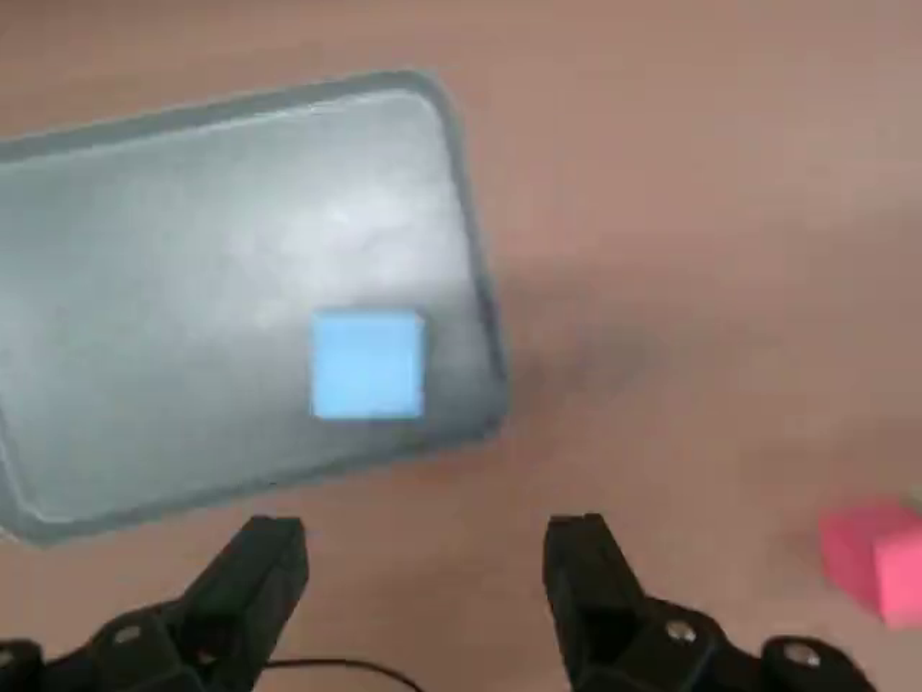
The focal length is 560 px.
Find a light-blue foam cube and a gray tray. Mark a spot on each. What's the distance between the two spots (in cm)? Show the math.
Light-blue foam cube: pixel (369, 366), depth ≈ 31.6 cm
Gray tray: pixel (188, 216), depth ≈ 35.4 cm
Gap across the image ≈ 15.5 cm
Depth gap = 35.4 - 31.6 = 3.8 cm
Straight-line distance = sqrt(gap across the image^2 + depth gap^2) = sqrt(15.5^2 + 3.8^2) = 16.0 cm
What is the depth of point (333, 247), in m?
0.366
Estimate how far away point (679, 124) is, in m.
0.379
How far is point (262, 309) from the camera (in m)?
0.367
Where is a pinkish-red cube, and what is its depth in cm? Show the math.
Pixel: (870, 555)
Edges: (870, 503), (870, 610)
Apparent size = 610 - 503 = 107 px
True size ≈ 7.9 cm
Distance = focal length * true size / apparent size = 560 * 7.9 / 107 = 41.3 cm
